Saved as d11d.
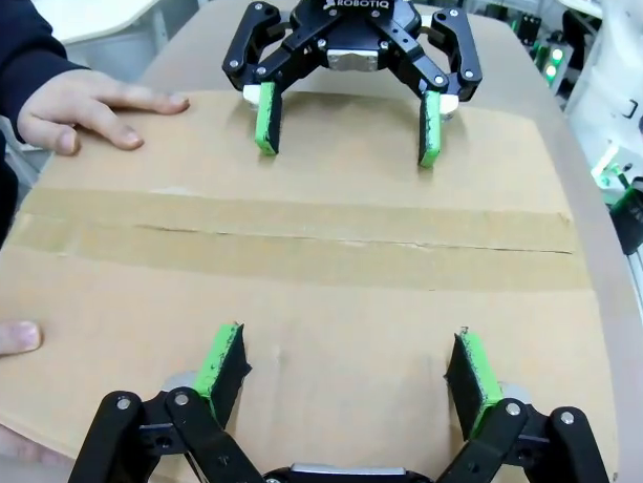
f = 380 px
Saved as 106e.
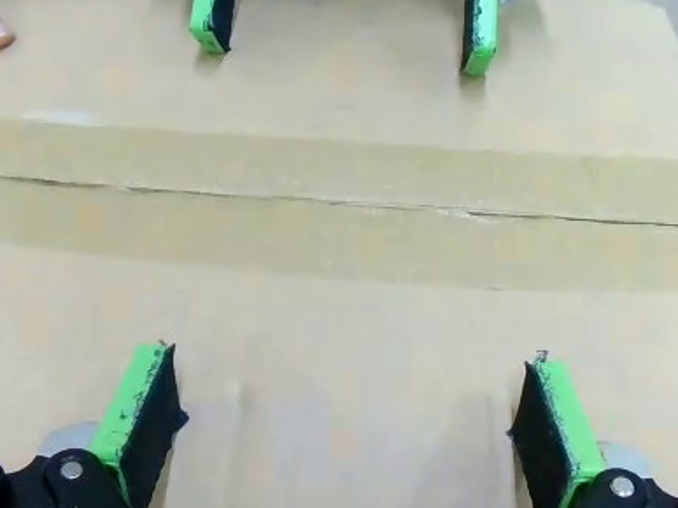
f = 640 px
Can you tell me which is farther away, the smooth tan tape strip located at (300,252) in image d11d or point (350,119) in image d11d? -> point (350,119) in image d11d
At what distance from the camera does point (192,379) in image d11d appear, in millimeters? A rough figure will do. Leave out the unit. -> 106
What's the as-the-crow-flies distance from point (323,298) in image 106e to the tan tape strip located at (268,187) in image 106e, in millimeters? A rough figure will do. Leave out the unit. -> 39
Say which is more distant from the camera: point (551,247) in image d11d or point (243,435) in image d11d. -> point (551,247) in image d11d
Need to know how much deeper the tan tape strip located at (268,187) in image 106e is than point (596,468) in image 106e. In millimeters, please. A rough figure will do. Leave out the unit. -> 87
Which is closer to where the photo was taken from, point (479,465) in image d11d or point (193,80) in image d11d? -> point (479,465) in image d11d
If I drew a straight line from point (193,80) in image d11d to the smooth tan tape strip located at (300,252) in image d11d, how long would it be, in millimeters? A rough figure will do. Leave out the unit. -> 394
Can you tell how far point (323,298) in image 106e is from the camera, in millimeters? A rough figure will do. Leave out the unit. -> 170
